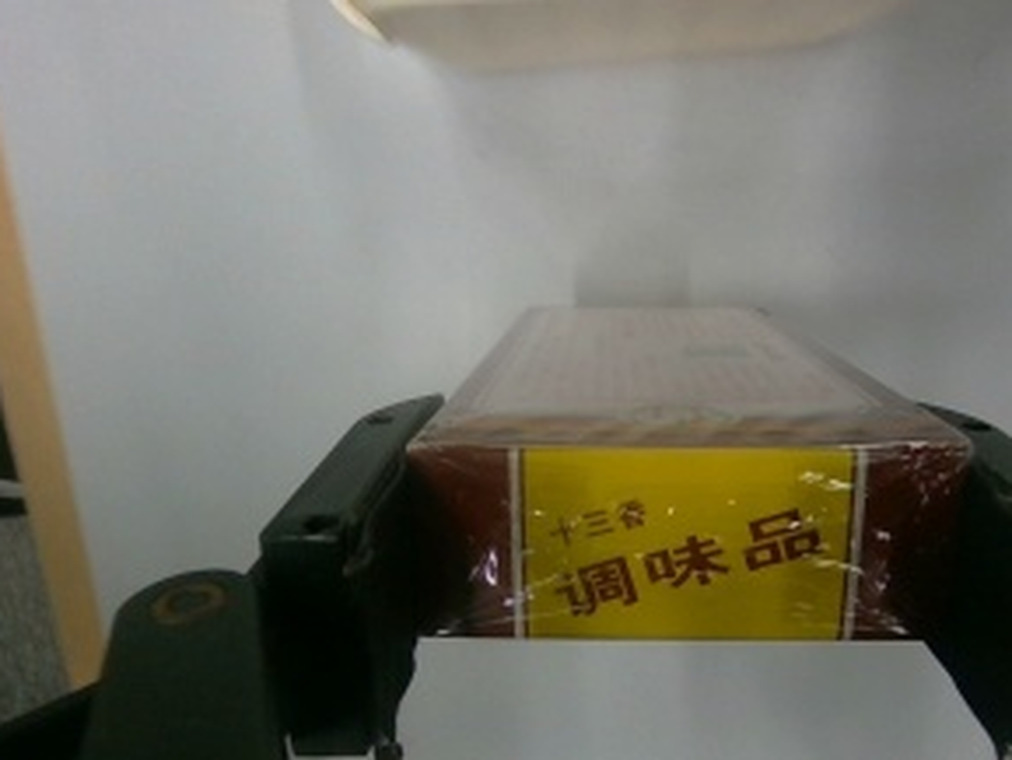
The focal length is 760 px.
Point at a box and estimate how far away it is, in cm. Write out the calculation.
Location: (681, 485)
Edge pixels: (411, 470), (960, 477)
Span in pixels = sqrt((960 - 411)^2 + (477 - 470)^2) = 549 px
Physical span ≈ 5.8 cm
Depth = focal length * physical span / span in pixels = 760 * 5.8 / 549 = 8.0 cm
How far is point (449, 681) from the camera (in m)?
0.258
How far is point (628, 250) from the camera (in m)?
0.221
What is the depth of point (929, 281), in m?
0.220
